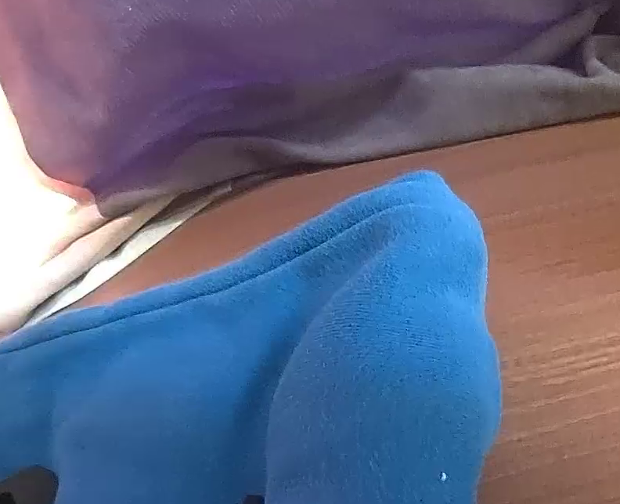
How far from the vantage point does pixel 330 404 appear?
0.093 meters

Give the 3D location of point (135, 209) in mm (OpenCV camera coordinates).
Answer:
(-128, -36, 340)

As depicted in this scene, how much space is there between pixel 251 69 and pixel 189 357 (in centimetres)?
19.8

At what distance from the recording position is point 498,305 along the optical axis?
17.0 cm

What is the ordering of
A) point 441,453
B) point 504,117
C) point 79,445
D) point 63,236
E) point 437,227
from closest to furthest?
1. point 441,453
2. point 437,227
3. point 79,445
4. point 504,117
5. point 63,236

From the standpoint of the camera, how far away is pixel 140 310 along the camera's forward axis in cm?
16.2

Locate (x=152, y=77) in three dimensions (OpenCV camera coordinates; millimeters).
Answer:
(-93, -108, 265)

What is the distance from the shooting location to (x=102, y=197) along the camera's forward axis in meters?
0.347

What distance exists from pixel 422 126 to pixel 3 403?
0.265 metres

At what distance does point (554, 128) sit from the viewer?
0.258 metres

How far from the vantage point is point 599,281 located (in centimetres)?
16.0

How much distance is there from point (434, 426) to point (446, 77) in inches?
9.55

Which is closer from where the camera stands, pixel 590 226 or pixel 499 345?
pixel 499 345

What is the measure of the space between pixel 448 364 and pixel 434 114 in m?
0.219

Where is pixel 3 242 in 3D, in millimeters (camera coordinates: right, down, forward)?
(-266, -25, 362)

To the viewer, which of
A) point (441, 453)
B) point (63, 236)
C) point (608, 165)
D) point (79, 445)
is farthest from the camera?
point (63, 236)

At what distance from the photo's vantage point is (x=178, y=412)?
13.7 cm

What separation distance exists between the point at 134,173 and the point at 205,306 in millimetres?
221

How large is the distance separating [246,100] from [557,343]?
24.1 centimetres

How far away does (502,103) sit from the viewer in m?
0.263

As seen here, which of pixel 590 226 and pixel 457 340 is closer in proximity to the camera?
pixel 457 340

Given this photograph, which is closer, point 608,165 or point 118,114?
point 608,165

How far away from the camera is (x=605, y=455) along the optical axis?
0.360 ft
